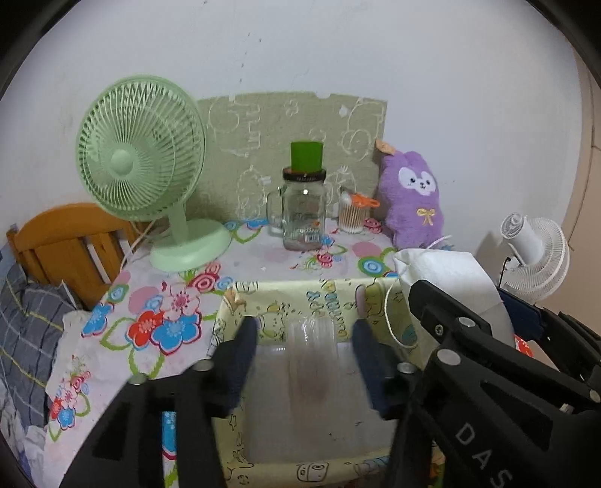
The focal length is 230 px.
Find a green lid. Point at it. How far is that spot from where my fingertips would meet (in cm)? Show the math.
Where the fingertips would meet: at (302, 322), depth ≈ 13.1 cm
Green lid: at (305, 153), depth ≈ 32.3 cm
Forward = object depth - fingertip depth = 32.3 - 13.1 = 19.2 cm
Right of the fingertips ≈ 0.4 cm
Down from the fingertips ≈ -20.0 cm
Straight-line distance = √(forward² + right² + down²) = √(19.2² + 0.4² + (-20.0)²) = 27.7 cm
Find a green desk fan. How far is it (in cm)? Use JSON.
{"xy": [141, 137], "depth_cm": 19.3}
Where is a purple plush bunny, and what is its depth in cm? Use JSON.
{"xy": [408, 185], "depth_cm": 39.5}
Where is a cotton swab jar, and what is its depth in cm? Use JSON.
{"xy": [353, 207], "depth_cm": 42.7}
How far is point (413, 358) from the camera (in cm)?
20.5
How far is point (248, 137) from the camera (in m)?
0.41
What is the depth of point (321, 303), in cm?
20.3
